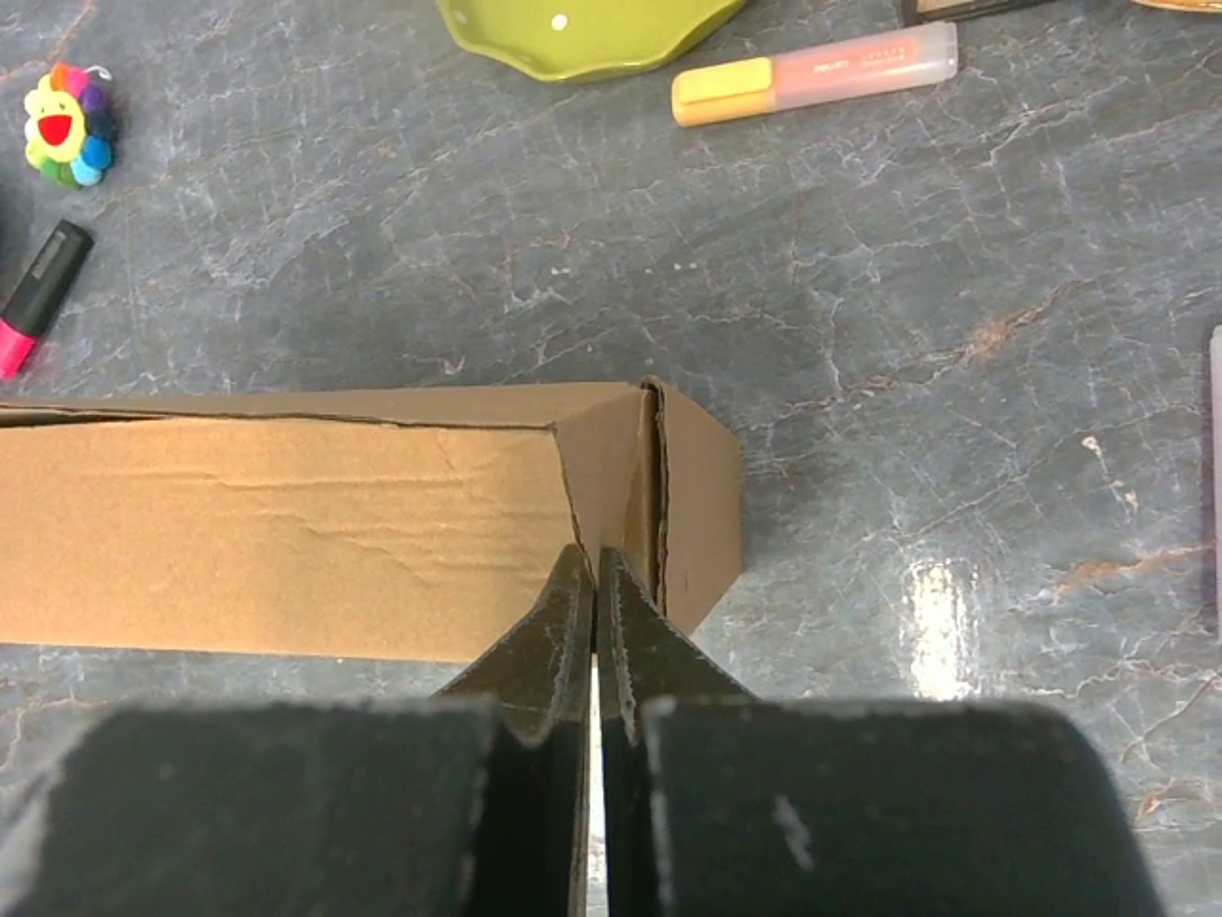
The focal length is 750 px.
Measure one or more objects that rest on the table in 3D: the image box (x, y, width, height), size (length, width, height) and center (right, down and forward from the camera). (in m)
yellow capped highlighter: [672, 21, 287, 105]; [0.115, 0.024, 0.017]; [0.085, -0.161, 0.319] m

